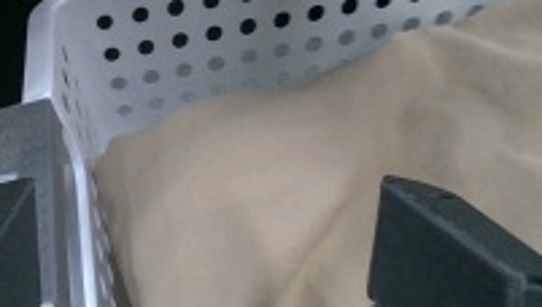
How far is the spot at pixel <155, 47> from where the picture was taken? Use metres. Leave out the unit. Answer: 0.246
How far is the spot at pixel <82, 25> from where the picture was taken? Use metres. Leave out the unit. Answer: 0.229
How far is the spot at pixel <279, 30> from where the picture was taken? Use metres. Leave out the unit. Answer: 0.261
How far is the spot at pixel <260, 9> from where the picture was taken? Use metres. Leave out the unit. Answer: 0.252
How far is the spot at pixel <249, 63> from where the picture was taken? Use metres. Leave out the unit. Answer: 0.268
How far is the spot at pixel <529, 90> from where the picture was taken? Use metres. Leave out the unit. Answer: 0.247
